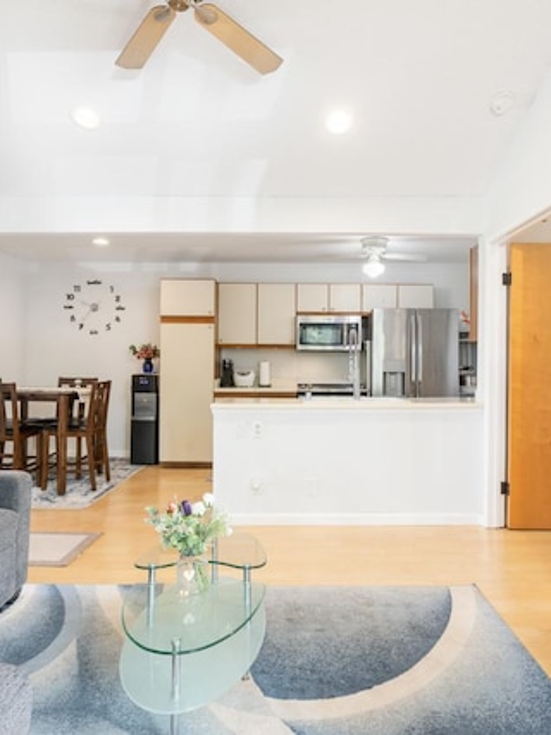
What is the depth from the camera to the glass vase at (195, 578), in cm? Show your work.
Edge pixels: (192, 555), (192, 596)
True span parallel to the image plane ≈ 15.2 cm
Span in pixels = 596 − 555 = 41 px
Focal length ≈ 550 px
Depth = focal length × true span ÷ span in pixels = 550 × 15.2 ÷ 41 = 203.9 cm
